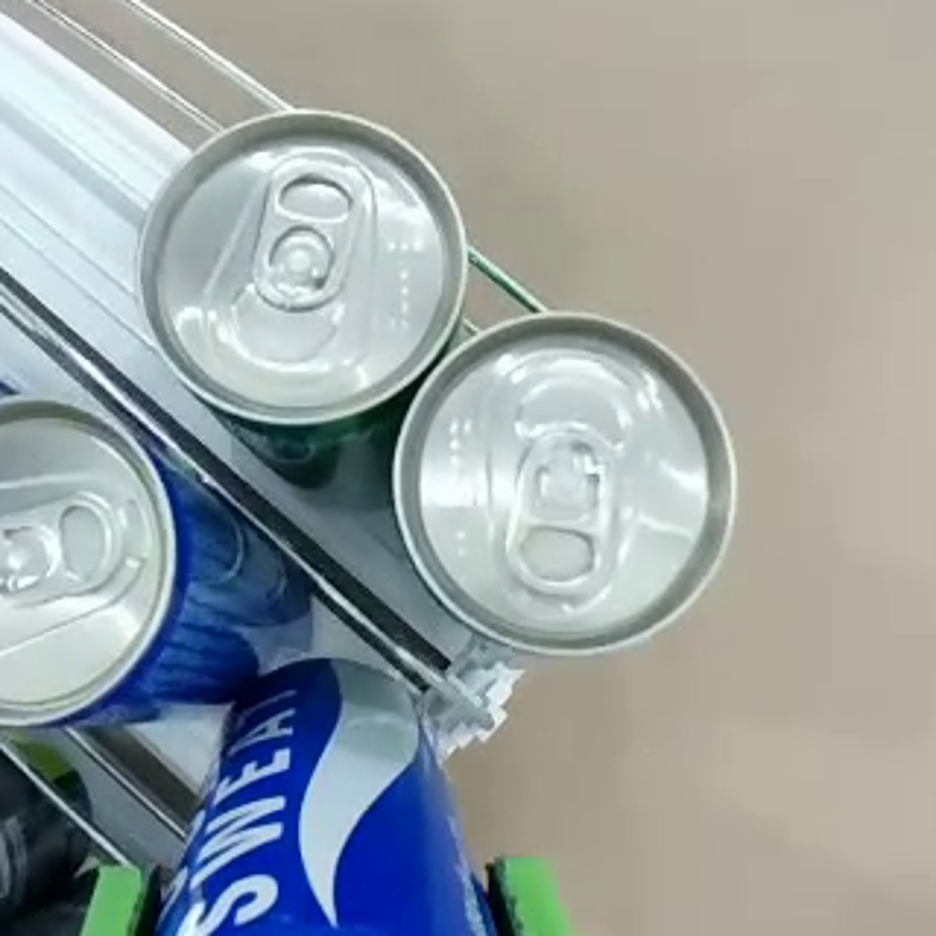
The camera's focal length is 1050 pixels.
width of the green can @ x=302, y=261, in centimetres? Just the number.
5.1
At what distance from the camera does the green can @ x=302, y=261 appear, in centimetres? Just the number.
15.8
